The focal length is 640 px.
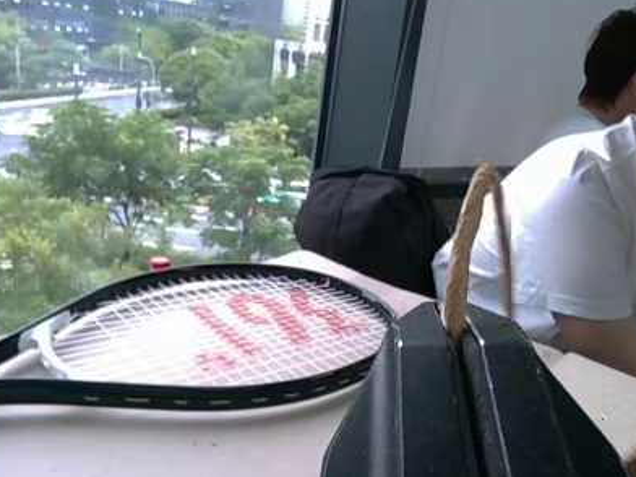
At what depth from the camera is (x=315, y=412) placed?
514 mm

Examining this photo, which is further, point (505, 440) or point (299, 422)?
point (299, 422)

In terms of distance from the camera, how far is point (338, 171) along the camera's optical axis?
111.7 centimetres

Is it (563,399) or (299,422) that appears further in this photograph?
(299,422)

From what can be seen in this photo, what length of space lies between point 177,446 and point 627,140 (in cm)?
67.7

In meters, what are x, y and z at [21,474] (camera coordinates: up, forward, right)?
(-0.150, 0.415, -0.186)

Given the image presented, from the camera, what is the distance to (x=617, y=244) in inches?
30.84

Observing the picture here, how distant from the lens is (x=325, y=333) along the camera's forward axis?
24.73 inches

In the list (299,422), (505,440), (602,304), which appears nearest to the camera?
(505,440)

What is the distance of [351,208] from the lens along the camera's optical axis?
3.268 feet

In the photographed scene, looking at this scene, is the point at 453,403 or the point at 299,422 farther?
the point at 299,422

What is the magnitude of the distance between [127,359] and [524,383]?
0.503 m

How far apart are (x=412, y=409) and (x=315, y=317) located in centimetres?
59.6

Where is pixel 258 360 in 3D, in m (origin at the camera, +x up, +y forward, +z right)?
(-0.106, 0.556, -0.050)

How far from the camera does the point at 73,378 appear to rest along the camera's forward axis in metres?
0.475

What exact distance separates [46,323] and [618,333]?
2.137ft

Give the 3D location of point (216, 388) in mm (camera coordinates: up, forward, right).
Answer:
(-113, 486, -76)

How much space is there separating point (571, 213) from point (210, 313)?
1.503 ft

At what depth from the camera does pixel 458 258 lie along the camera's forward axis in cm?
9.2

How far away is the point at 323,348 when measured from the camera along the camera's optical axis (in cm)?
59.6

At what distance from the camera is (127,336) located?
568mm

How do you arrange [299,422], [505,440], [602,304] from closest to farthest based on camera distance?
1. [505,440]
2. [299,422]
3. [602,304]
